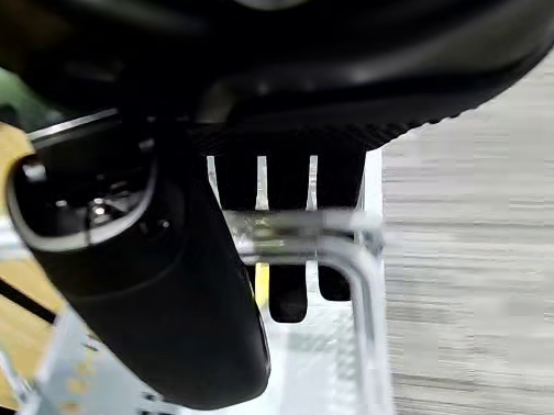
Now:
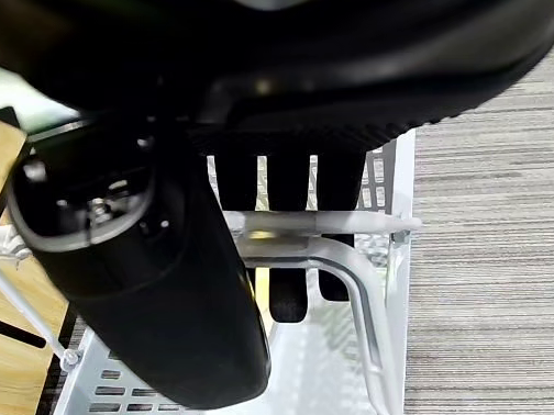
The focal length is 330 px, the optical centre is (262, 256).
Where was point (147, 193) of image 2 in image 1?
on the gripper
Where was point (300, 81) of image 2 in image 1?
on the gripper
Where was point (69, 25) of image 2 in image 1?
on the gripper
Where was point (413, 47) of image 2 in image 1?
on the gripper
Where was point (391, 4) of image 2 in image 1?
on the gripper
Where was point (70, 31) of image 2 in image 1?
on the gripper
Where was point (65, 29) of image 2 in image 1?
on the gripper
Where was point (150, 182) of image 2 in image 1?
on the gripper
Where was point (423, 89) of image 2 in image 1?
on the gripper
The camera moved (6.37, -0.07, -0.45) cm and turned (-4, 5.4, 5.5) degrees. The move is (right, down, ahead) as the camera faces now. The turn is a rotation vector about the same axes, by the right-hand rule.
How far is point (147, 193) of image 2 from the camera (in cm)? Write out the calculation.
Match in image 1: it moves with the camera, so can't triangulate
Estimated depth ≈ 5.3 cm
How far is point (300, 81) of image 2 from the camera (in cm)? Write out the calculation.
Match in image 1: it moves with the camera, so can't triangulate
Estimated depth ≈ 4.7 cm
